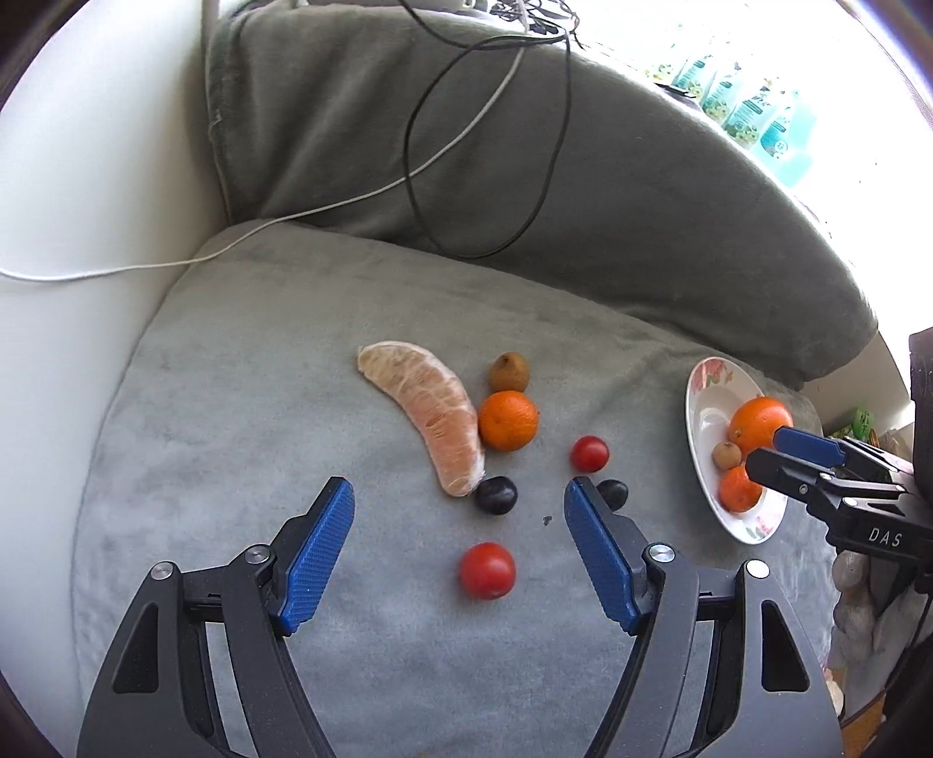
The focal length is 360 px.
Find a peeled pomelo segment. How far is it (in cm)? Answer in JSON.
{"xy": [428, 414], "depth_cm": 21.4}
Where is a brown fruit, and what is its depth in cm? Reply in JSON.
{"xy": [509, 371], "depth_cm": 22.8}
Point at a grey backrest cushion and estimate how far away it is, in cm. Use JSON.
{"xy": [466, 146], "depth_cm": 21.6}
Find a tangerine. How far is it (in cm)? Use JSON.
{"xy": [507, 420], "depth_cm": 20.6}
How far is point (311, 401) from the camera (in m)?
0.208
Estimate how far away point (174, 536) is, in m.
0.147
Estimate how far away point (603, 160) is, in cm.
20.7
